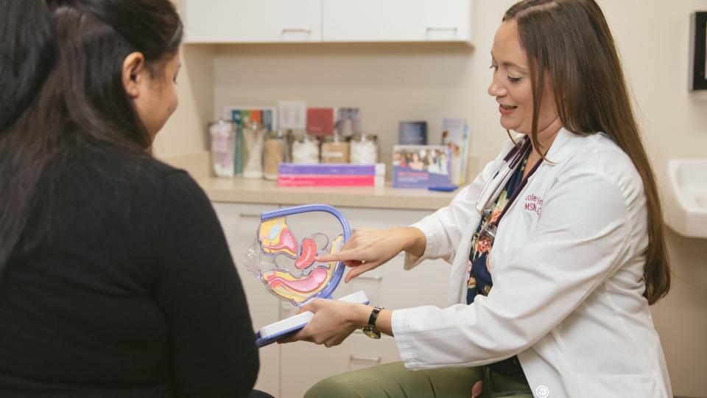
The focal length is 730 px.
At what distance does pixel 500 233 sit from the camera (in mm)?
1353

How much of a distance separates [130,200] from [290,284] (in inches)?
22.1

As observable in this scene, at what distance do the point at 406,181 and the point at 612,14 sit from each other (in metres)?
0.98

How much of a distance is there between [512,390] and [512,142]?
0.55 m

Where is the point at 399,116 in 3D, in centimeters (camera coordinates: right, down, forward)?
(19, -34, 296)

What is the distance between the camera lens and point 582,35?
4.20ft

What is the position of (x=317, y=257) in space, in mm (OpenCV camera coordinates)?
(-69, 113, 1406)

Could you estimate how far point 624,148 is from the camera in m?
1.30

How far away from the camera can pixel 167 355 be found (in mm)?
956

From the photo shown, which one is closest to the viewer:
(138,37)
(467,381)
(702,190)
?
(138,37)

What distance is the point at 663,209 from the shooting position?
235 cm

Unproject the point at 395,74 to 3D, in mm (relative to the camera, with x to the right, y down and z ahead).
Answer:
(171, -501, 2943)

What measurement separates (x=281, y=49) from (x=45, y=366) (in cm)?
229

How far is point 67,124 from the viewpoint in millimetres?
885

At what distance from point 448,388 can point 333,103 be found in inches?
70.0

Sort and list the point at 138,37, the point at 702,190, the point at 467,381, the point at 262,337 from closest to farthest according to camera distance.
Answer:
the point at 138,37, the point at 262,337, the point at 467,381, the point at 702,190

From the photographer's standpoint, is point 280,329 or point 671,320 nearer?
point 280,329

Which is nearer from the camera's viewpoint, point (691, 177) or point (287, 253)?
point (287, 253)

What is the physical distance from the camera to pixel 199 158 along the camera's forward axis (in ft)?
9.73

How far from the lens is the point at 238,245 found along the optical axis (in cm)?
259

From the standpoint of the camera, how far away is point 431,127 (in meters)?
2.94

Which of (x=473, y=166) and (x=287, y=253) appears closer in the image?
(x=287, y=253)

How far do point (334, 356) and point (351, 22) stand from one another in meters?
1.19
